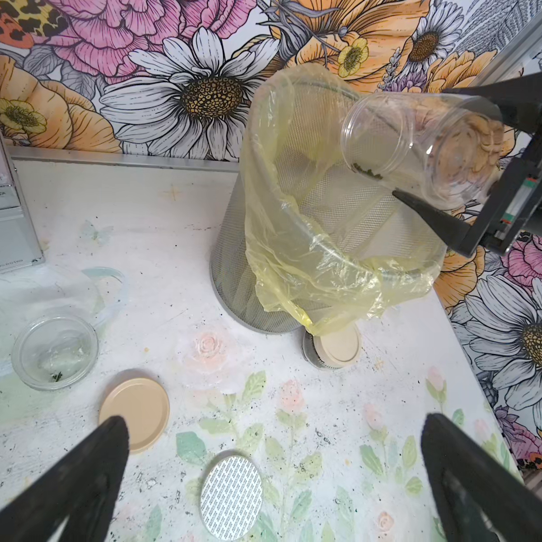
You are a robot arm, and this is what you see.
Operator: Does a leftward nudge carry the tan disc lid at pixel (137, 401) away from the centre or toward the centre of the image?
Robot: away from the centre
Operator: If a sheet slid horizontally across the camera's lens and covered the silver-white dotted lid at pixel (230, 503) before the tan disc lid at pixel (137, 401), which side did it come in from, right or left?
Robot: right
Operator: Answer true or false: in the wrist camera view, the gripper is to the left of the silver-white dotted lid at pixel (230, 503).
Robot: false
